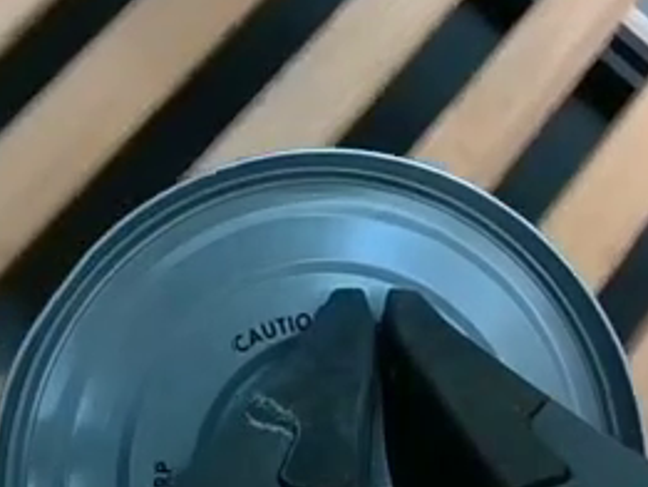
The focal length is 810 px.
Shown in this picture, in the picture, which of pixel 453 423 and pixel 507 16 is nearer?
pixel 453 423

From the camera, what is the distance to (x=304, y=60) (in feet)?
0.484

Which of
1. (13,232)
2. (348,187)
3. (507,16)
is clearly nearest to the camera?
(348,187)

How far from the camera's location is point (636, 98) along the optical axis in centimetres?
15.9

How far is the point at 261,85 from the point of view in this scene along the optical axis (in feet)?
0.496

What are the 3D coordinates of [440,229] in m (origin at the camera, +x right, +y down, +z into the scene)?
(0.017, -0.002, 0.116)

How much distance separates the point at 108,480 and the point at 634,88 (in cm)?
12.2

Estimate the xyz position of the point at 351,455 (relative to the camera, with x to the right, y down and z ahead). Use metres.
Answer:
(0.002, 0.017, 0.066)

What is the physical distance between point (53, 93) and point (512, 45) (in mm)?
86

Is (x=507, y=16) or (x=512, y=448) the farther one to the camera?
(x=507, y=16)

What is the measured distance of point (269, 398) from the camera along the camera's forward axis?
76 mm

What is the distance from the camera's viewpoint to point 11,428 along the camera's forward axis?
0.355ft

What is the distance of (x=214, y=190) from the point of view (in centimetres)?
11.5

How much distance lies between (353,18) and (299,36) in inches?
0.44

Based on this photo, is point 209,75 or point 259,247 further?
point 209,75

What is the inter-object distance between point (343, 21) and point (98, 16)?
0.149 feet

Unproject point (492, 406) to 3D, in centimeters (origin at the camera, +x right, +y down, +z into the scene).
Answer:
(1.5, 1.5, 7.5)

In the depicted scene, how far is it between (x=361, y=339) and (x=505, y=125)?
0.077 m

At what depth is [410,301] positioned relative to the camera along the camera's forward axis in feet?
0.339

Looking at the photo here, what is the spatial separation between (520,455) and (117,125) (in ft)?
0.327

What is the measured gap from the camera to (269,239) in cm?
11.5

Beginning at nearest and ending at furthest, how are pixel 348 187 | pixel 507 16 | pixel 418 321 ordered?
pixel 418 321 < pixel 348 187 < pixel 507 16

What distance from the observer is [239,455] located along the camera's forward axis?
0.216 feet
